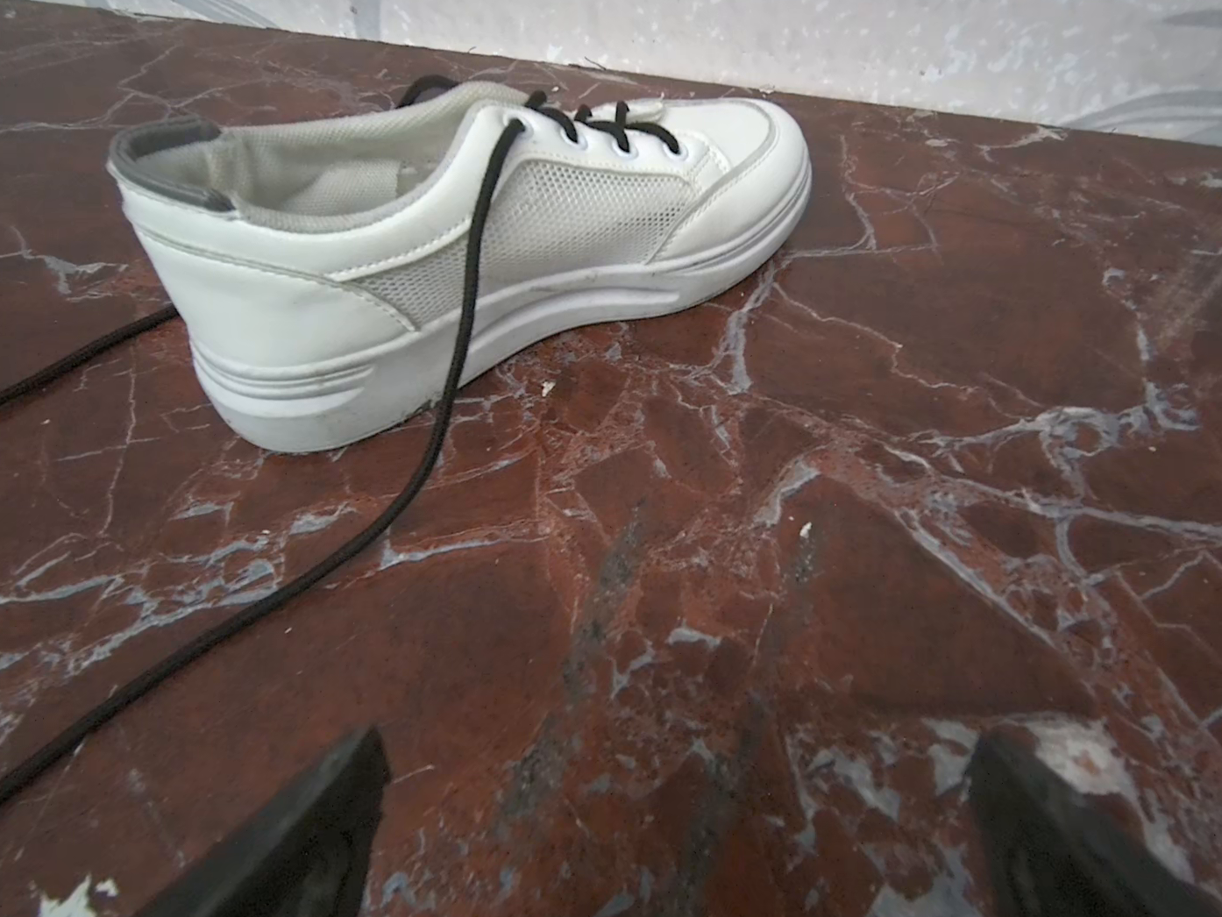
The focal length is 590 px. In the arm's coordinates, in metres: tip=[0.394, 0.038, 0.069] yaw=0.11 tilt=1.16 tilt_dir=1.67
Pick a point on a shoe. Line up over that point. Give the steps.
Shoe: pixel (301, 228)
Going straight down, the gripper lands at: (652, 821)
Offset right in the image ~ -0.094 m
Offset up in the image ~ 0.113 m
Image right, in the arm's axes = (cos(yaw), sin(yaw)) = (cos(0.11), sin(0.11)) = (0.994, 0.110)
Image up, in the arm's axes = (-sin(yaw), cos(yaw)) = (-0.110, 0.994)
Move = offset right * image right + offset up * image up = -0.094 * (0.994, 0.110) + 0.113 * (-0.110, 0.994) = (-0.106, 0.102) m
New position = tip + move = (0.394, 0.038) + (-0.106, 0.102) = (0.288, 0.140) m
Length of the move = sqrt((-0.106)**2 + 0.102**2) = 0.147 m
Lined up before moving (within 0.02 m)? 0.147 >= 0.02, so no
